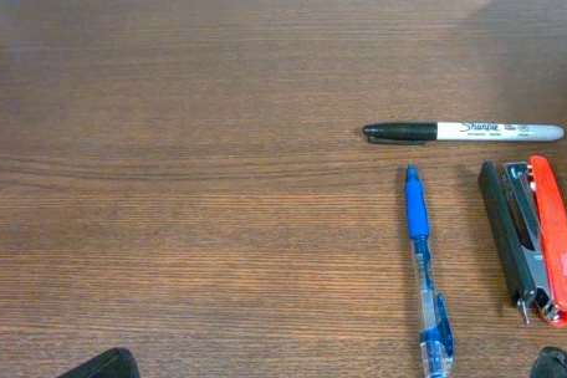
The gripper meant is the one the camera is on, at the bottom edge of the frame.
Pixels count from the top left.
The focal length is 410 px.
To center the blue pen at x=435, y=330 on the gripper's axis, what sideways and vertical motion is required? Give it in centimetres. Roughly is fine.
right: 5 centimeters and down: 6 centimeters
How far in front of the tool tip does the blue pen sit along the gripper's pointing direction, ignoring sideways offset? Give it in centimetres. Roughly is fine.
9 centimeters
